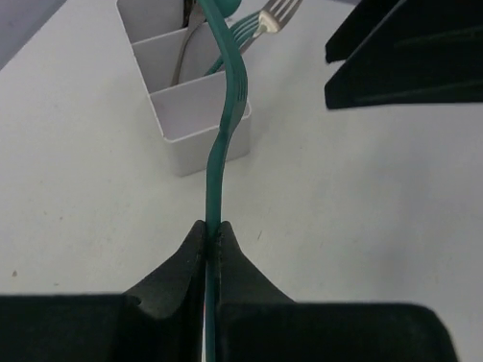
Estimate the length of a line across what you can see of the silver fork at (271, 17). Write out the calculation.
True size ≈ 2.6 cm
Edge pixels: (262, 9), (283, 27)
Size in pixels = sqrt((283 - 262)^2 + (27 - 9)^2) = 28 px
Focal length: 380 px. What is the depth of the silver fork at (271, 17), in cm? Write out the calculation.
Distance = focal length * true size / size in pixels = 380 * 2.6 / 28 = 35.3 cm
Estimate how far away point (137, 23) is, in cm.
39.9
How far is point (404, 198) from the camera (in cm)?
40.4
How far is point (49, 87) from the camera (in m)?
0.50
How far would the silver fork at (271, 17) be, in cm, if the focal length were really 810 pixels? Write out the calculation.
Distance = focal length * true size / size in pixels = 810 * 2.6 / 28 = 75.2 cm
